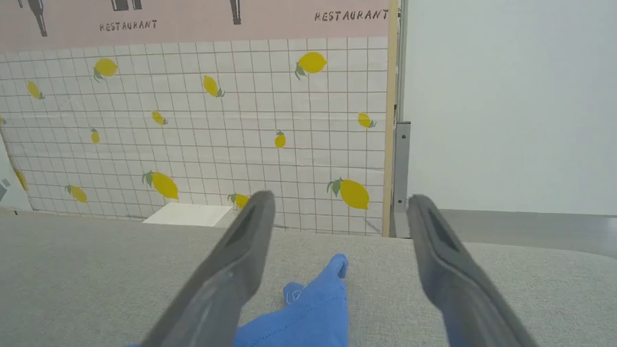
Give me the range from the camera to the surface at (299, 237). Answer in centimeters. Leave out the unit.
45.4
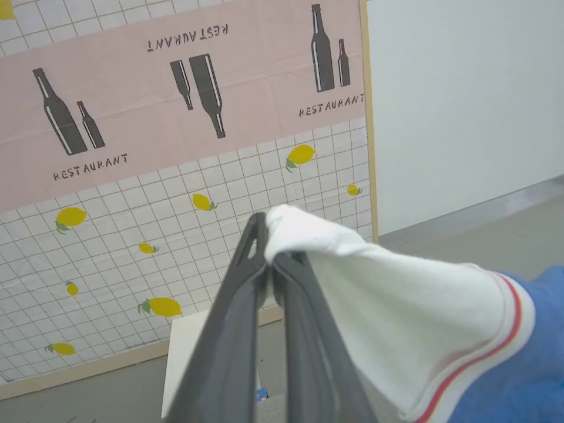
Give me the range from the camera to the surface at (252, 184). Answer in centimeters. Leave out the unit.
75.3
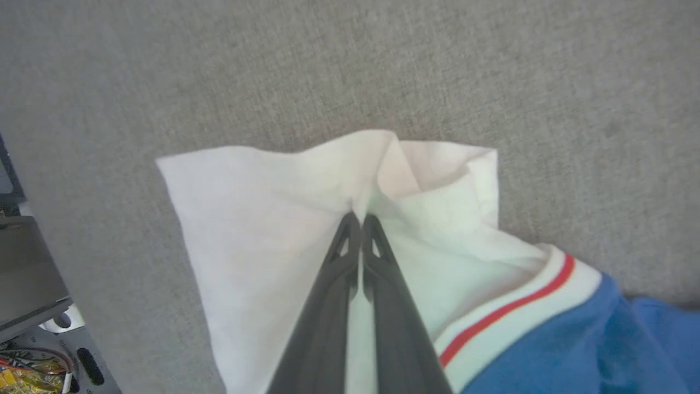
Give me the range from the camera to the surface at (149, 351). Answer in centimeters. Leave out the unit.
10.8
